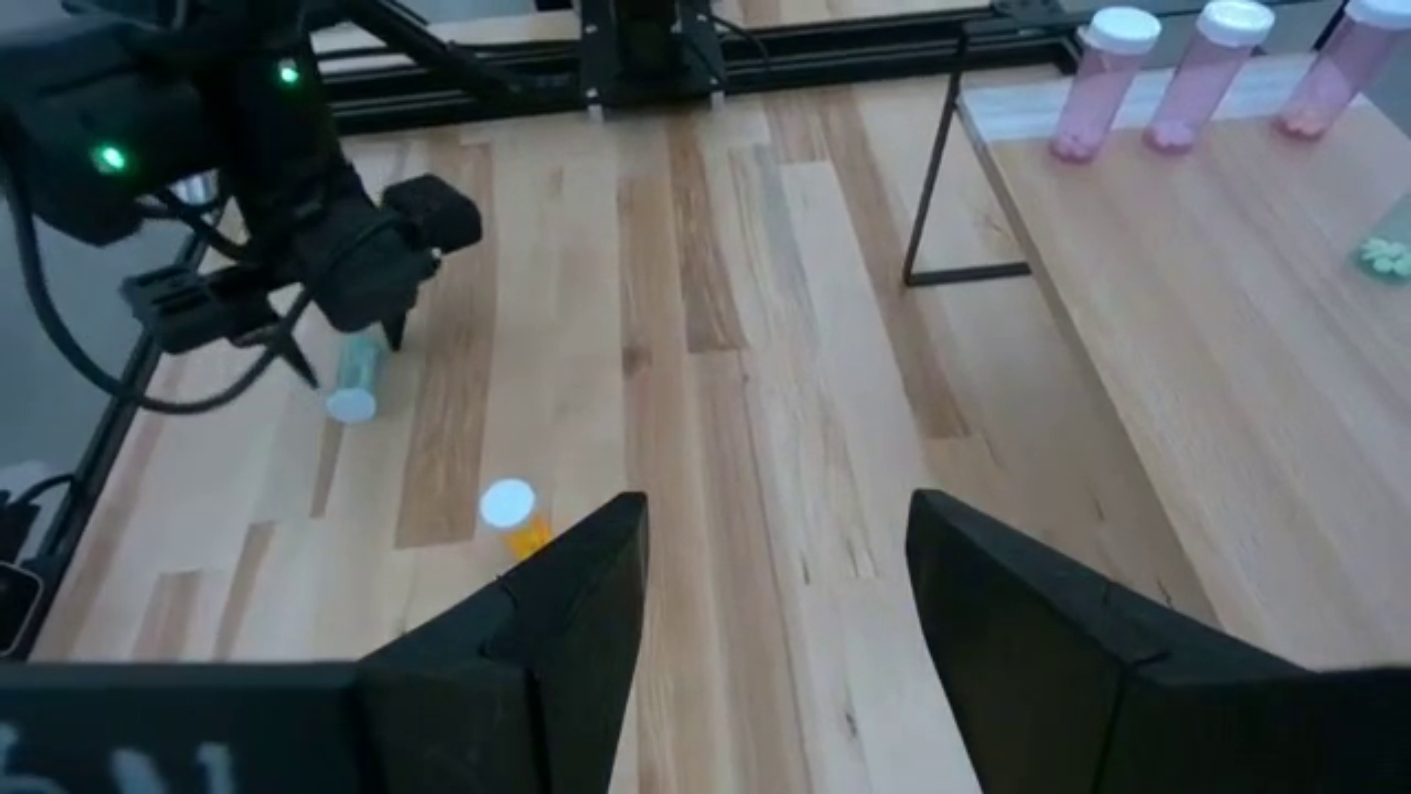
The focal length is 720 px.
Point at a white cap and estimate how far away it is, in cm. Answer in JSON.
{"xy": [508, 503], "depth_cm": 34.6}
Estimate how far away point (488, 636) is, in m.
0.063
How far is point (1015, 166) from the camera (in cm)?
34.2
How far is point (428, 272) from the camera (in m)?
0.389
